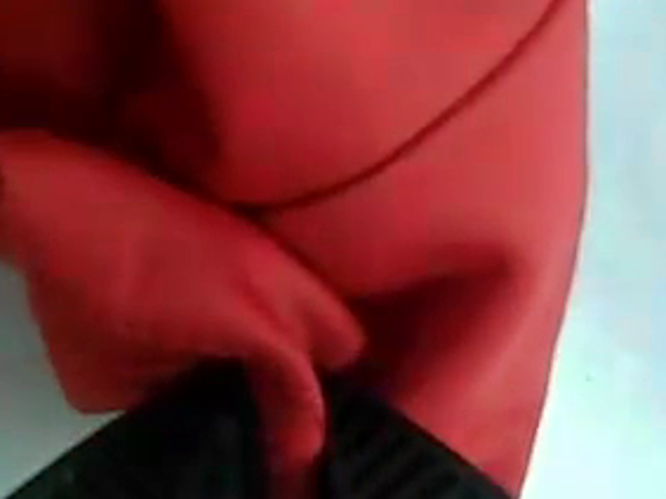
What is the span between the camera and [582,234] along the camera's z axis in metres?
0.146

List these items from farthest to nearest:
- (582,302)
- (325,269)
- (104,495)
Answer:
(582,302)
(325,269)
(104,495)

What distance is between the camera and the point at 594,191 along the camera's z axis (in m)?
0.147

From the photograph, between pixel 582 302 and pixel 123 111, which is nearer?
pixel 123 111

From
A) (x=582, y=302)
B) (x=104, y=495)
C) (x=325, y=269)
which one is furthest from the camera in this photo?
(x=582, y=302)

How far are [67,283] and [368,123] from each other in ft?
0.121

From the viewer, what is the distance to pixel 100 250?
0.114m

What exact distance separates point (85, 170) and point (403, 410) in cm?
4.7

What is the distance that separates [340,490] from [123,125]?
48 mm

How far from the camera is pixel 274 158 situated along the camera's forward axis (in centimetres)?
11.7

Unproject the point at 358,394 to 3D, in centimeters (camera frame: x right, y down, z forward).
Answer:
(0.3, 1.7, 12.5)

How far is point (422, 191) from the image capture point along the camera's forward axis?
0.120 meters

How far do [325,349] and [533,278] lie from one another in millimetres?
26

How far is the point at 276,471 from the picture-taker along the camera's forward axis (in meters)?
0.123

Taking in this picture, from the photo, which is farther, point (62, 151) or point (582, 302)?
point (582, 302)

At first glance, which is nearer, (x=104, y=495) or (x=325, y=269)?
(x=104, y=495)

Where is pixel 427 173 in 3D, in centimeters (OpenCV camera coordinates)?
(1.1, -0.9, 12.0)

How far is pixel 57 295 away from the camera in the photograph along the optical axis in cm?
11.6

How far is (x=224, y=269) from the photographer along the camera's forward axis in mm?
117

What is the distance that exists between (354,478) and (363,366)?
0.023m

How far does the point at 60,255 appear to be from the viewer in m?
0.113

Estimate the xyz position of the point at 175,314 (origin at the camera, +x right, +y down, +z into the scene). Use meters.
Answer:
(-0.017, 0.007, 0.116)
